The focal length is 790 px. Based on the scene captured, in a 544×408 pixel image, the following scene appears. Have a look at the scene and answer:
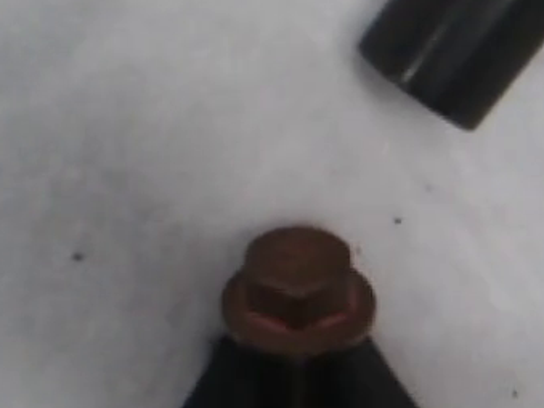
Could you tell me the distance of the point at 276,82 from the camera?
0.326 feet

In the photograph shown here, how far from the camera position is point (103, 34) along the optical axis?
9.3 centimetres

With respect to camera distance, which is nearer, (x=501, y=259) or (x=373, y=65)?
(x=373, y=65)

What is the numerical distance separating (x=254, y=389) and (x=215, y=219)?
0.023 m

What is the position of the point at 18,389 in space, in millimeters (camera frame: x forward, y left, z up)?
(113, 35, -26)

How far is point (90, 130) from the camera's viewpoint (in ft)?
0.321

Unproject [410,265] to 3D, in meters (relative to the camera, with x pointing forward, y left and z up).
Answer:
(0.116, -0.020, -0.009)

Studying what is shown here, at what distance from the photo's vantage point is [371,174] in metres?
0.108

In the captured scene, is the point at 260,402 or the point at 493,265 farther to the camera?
the point at 493,265

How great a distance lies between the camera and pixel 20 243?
0.103m

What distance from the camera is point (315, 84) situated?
0.100 m

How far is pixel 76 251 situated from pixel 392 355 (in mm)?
51

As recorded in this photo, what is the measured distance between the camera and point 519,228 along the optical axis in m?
0.117

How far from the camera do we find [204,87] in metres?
0.098

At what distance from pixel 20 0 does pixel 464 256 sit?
0.070 meters

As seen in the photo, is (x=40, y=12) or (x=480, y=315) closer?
(x=40, y=12)

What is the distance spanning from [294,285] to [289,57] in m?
0.031

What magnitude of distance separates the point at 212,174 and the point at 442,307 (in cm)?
4.3

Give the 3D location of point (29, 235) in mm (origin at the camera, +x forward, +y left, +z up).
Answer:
(103, 31, -4)

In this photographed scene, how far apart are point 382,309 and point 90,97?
53 millimetres

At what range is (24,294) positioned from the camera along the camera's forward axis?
0.107 meters
